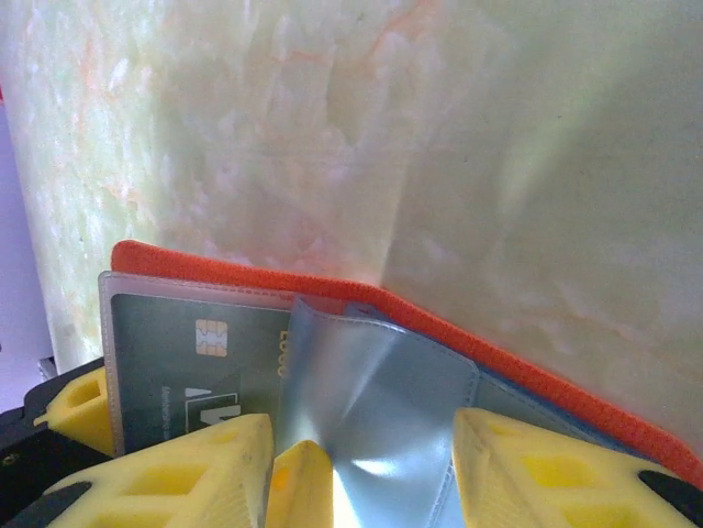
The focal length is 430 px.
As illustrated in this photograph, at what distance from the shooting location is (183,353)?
11.8 centimetres

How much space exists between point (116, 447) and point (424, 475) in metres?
0.092

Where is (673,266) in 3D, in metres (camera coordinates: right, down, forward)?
(0.051, 0.000, 0.067)

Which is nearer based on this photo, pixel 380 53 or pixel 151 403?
pixel 380 53

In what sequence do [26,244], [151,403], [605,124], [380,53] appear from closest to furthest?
[605,124]
[380,53]
[151,403]
[26,244]

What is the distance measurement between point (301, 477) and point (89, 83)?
0.781ft

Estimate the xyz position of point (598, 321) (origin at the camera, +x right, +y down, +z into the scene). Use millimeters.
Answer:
(44, 10, 76)

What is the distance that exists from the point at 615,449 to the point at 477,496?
0.086ft

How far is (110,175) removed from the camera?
23.6cm

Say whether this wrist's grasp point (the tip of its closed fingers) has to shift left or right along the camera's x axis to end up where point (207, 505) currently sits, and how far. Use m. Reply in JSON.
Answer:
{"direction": "left", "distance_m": 0.022}

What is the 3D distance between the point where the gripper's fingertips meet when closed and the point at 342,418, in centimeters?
2.4

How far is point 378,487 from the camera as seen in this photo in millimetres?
114

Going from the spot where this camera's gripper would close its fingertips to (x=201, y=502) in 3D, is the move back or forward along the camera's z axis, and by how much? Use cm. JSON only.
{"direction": "back", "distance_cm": 3.4}

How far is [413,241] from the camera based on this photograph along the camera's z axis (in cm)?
10.2

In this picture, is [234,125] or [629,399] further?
[234,125]

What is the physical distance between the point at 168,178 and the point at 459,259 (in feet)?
0.472

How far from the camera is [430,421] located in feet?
0.329

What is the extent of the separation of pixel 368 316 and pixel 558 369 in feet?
0.144

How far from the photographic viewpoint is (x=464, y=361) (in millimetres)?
92

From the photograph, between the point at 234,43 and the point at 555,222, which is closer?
the point at 555,222

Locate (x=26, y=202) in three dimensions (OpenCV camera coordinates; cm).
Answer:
(-32.1, -6.0, 41.4)

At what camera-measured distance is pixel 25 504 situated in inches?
5.15

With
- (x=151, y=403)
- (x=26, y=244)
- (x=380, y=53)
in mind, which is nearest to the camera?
(x=380, y=53)

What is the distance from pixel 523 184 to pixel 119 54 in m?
0.203

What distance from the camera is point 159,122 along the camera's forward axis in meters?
0.182

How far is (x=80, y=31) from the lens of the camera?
8.97 inches

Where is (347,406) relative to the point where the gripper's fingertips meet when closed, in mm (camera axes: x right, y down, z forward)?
(-4, 1, 21)
